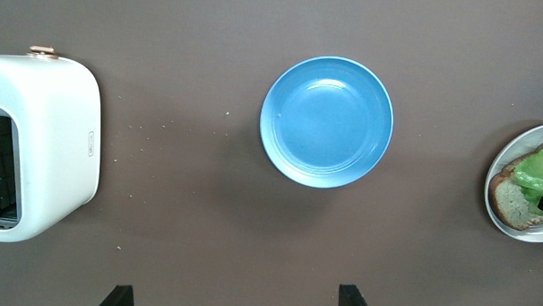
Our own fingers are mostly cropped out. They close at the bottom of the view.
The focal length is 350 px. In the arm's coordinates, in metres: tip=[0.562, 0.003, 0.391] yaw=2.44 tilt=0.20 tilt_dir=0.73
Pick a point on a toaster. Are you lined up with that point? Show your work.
Toaster: at (34, 100)
Going straight down, the gripper lands at: (259, 128)
Error right in the picture ≈ -0.246 m
Error up in the picture ≈ 0.067 m
Picture right, in the arm's axes = (cos(yaw), sin(yaw)) = (cos(2.44), sin(2.44)) = (-0.764, 0.645)
Picture up, in the arm's axes = (-sin(yaw), cos(yaw)) = (-0.645, -0.764)
Move = error right * picture right + error up * picture up = -0.246 * (-0.764, 0.645) + 0.067 * (-0.645, -0.764) = (0.145, -0.210) m
New position = tip + move = (0.562, 0.003) + (0.145, -0.210) = (0.707, -0.207) m
Length of the move = sqrt(0.145^2 + (-0.210)^2) = 0.255 m
Lined up (within 0.02 m)? 0.255 >= 0.02, so no
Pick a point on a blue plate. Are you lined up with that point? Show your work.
Blue plate: at (326, 116)
Going straight down, the gripper lands at: (259, 128)
Error right in the picture ≈ 0.104 m
Error up in the picture ≈ 0.019 m
Picture right, in the arm's axes = (cos(yaw), sin(yaw)) = (cos(2.44), sin(2.44)) = (-0.764, 0.645)
Picture up, in the arm's axes = (-sin(yaw), cos(yaw)) = (-0.645, -0.764)
Move = error right * picture right + error up * picture up = 0.104 * (-0.764, 0.645) + 0.019 * (-0.645, -0.764) = (-0.092, 0.053) m
New position = tip + move = (0.562, 0.003) + (-0.092, 0.053) = (0.470, 0.056) m
Length of the move = sqrt((-0.092)^2 + 0.053^2) = 0.106 m
Lined up (within 0.02 m)? 0.106 >= 0.02, so no
